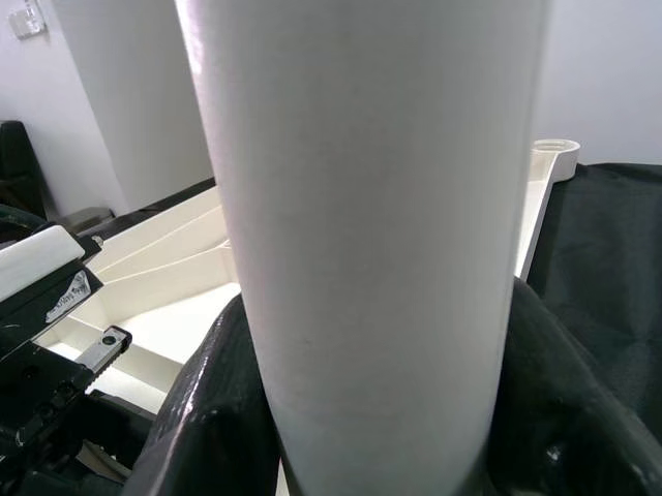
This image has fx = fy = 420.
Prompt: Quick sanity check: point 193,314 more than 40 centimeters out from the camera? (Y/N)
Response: N.

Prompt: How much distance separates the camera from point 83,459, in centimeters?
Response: About 17.9 centimeters.

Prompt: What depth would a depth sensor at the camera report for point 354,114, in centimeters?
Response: About 4.7 centimeters.

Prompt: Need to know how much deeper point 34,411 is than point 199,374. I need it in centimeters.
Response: About 9.3 centimeters.

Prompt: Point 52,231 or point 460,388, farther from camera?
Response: Point 52,231.

